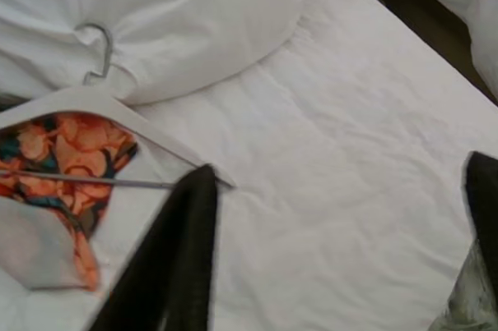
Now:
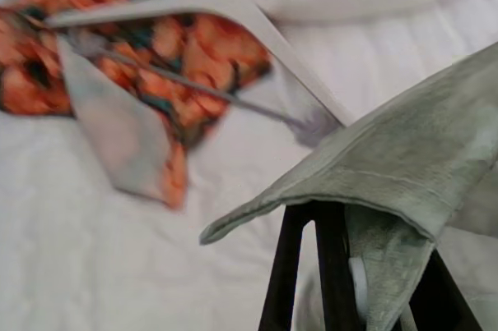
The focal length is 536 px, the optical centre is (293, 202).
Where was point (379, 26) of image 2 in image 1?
[216, 91]
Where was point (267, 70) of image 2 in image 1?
[136, 149]
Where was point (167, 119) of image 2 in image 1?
[62, 213]
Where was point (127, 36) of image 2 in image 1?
out of view
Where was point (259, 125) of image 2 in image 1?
[144, 197]
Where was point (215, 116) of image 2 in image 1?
[103, 200]
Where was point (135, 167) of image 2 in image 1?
[44, 265]
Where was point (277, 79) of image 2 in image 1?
[146, 154]
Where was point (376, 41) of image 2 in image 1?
[218, 103]
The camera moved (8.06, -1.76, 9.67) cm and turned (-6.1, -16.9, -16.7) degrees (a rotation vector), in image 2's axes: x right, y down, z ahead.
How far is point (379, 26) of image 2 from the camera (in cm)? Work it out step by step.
Match in image 1: (216, 91)
Lens distortion: small
Without the rotation = (216, 91) rotated by (6.1, 16.9, 16.7) degrees = (419, 34)
Parallax in x = 419 - 379 = 40 px
Pixels from centre = 419 - 293 = 126 px
Depth = (focal length * move right - pixels from centre * move ahead) / parallax = (536 * 8.06 - 126 * 9.67) / 40 = (4320.16 - 1218.42) / 40 = 3101.74 / 40 = 77.5 cm
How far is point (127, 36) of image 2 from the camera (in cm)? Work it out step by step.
Match in image 1: out of view, so can't triangulate
Depth ≈ 71.3 cm
